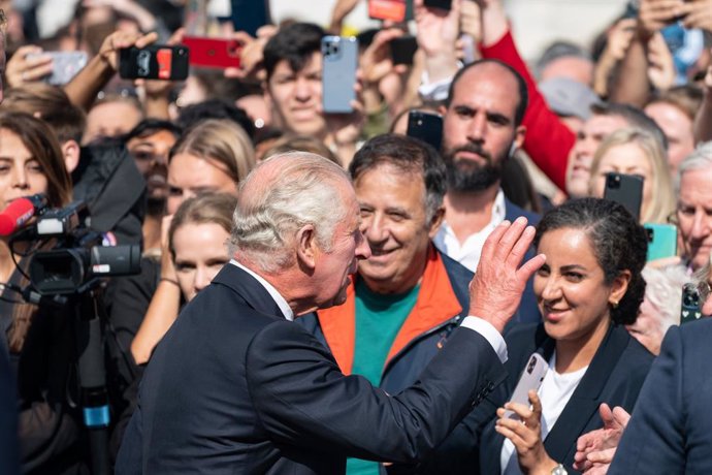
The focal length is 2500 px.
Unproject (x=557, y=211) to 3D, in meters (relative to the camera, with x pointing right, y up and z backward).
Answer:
(0.69, 0.09, -8.48)

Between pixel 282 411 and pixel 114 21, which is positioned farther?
pixel 114 21

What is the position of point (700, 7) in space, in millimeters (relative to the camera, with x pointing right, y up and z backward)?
(1675, 1117, -12148)

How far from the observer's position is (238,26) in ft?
47.7

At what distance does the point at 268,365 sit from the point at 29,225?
2.62 metres

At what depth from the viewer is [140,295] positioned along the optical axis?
10508 millimetres

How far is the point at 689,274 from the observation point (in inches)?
383

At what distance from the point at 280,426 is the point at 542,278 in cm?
235

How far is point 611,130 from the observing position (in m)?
12.6

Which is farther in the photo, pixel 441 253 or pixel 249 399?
pixel 441 253

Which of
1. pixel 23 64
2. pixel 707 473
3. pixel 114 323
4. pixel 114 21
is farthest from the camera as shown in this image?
pixel 114 21

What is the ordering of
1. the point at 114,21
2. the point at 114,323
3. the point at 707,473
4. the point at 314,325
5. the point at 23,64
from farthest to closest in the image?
the point at 114,21 > the point at 23,64 > the point at 114,323 > the point at 314,325 > the point at 707,473

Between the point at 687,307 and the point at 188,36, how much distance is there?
7073 millimetres

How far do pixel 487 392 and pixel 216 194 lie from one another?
339cm

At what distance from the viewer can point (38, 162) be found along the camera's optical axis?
9945mm

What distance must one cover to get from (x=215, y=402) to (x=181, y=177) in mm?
4955

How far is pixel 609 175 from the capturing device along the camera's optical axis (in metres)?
10.2

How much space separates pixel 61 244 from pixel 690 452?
3.59 m

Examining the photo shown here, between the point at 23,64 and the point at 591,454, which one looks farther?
the point at 23,64

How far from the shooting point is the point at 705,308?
6152 mm

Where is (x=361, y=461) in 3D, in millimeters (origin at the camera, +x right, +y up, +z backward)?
(19, -736, -8219)

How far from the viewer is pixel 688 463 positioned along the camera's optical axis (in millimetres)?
5488

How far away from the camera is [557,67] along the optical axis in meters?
18.8
